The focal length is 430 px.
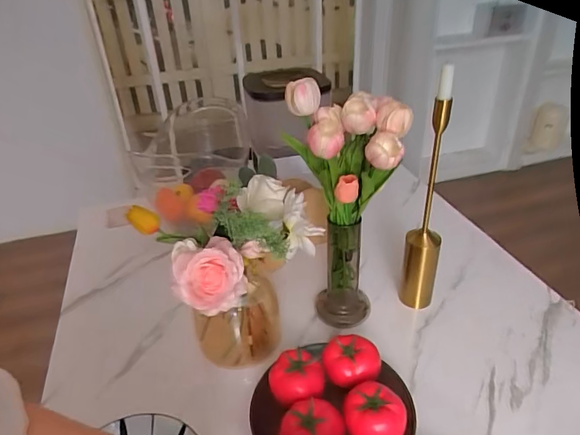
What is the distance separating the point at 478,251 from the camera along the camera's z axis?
2.938 feet

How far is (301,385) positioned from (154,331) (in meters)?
0.315

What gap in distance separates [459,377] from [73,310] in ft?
2.339

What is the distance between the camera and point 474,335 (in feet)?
2.403

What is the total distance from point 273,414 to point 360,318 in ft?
0.782

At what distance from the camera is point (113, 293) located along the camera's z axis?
88.0 cm

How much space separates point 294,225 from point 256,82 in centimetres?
45.7

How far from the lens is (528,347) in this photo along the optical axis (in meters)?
0.707

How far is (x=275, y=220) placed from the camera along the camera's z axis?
2.086 feet

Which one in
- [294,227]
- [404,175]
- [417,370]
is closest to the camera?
[294,227]

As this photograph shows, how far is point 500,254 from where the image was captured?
0.882m

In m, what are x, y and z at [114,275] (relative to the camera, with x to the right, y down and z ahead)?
(-0.363, 0.120, 0.897)

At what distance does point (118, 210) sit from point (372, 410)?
801mm

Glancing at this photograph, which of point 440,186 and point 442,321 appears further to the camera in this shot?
point 440,186

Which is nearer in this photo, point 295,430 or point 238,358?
point 295,430

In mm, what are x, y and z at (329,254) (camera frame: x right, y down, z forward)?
(66, 63, 733)

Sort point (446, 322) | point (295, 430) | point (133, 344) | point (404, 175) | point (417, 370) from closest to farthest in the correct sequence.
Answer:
point (295, 430)
point (417, 370)
point (446, 322)
point (133, 344)
point (404, 175)

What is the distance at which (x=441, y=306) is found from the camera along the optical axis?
0.798 m

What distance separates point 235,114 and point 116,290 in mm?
498

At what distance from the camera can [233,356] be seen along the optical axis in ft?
2.341

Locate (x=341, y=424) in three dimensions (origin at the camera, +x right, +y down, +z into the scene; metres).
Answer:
(0.064, 0.258, 0.541)

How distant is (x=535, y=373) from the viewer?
67.1 centimetres

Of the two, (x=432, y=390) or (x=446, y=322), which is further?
(x=446, y=322)
